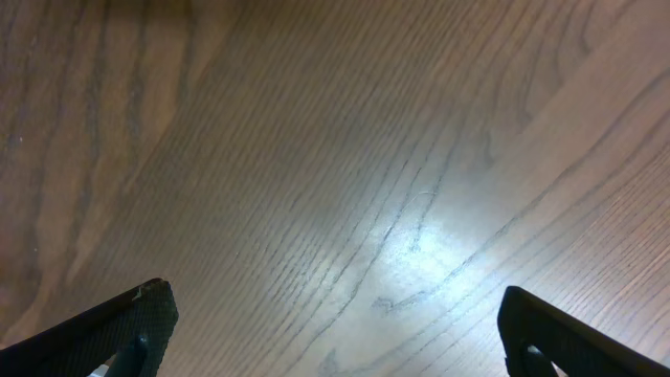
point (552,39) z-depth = 19.9 centimetres
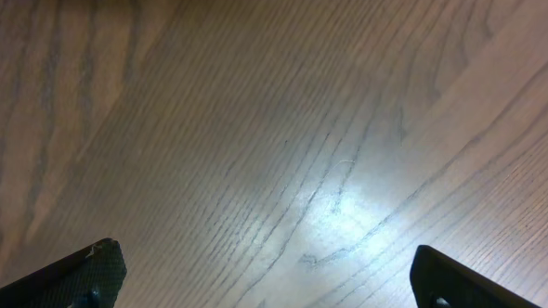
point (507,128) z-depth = 23.2 centimetres
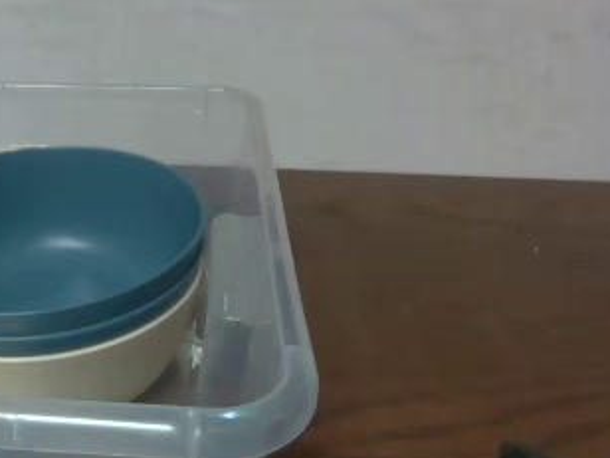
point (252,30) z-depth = 54.4 centimetres
